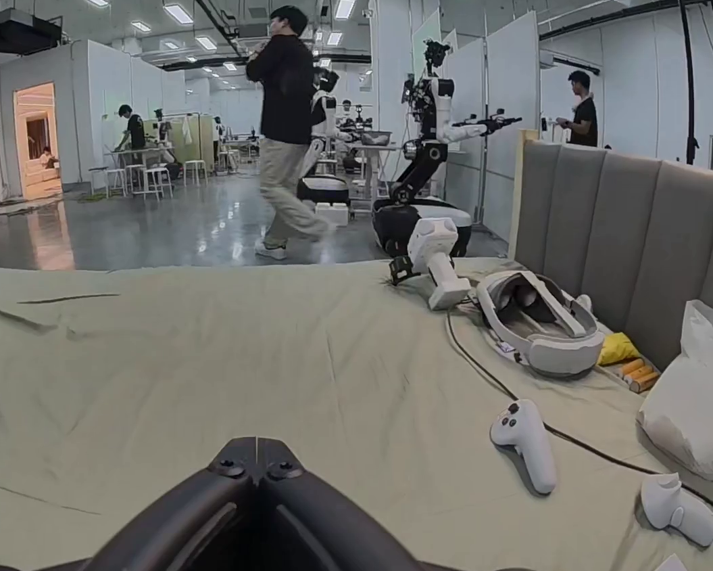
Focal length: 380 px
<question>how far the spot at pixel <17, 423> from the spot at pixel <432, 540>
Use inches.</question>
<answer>approximately 20.6in</answer>
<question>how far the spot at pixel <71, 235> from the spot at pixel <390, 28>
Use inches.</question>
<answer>approximately 212.1in</answer>
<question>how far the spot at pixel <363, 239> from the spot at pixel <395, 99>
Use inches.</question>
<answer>approximately 135.8in</answer>
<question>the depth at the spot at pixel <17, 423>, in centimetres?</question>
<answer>approximately 34.6cm</answer>
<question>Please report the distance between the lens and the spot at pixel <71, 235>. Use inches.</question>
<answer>approximately 122.1in</answer>
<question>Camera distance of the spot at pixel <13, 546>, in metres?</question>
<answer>approximately 0.204m</answer>
